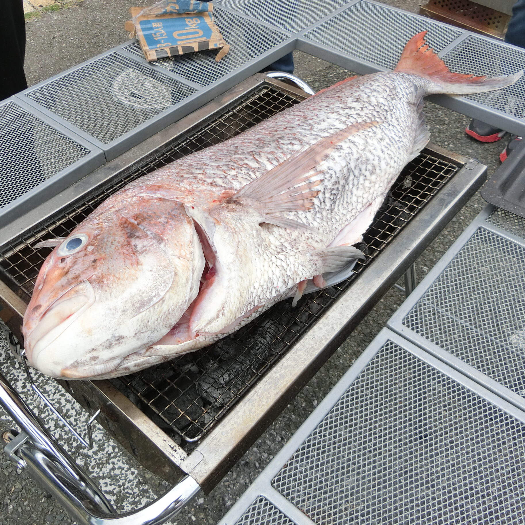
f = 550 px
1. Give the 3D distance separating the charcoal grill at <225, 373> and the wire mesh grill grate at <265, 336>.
0.07 m
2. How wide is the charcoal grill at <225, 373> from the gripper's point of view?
0.37 m
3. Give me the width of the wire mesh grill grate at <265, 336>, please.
0.30 m
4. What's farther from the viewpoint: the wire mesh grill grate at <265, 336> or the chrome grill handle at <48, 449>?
the wire mesh grill grate
